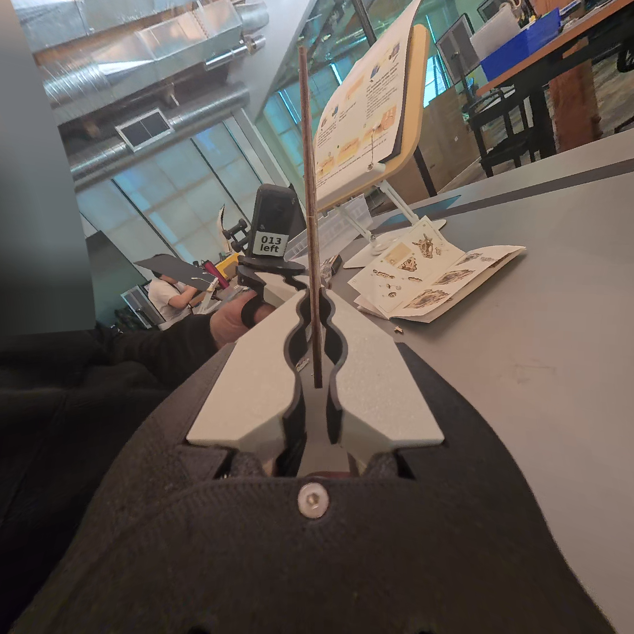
**Question:** distance from camera to the wooden sheet at (310, 213)?
a. 21 cm
b. 6 cm
c. 11 cm
**Answer:** c

**Question:** From where this photo was taken, how far away is the spot at (182, 47)?
a. 139 cm
b. 287 cm
c. 67 cm
**Answer:** b

**Question:** Estimate depth: the spot at (447, 162).
a. 339 cm
b. 740 cm
c. 3541 cm
d. 1619 cm
**Answer:** a

**Question:** Which of these is closer to the viewer: the spot at (443, 532) or the spot at (128, 283)?
a. the spot at (443, 532)
b. the spot at (128, 283)
**Answer:** a

**Question:** Give the depth of the spot at (587, 198) relative to the camera.
a. 35 cm
b. 22 cm
**Answer:** a

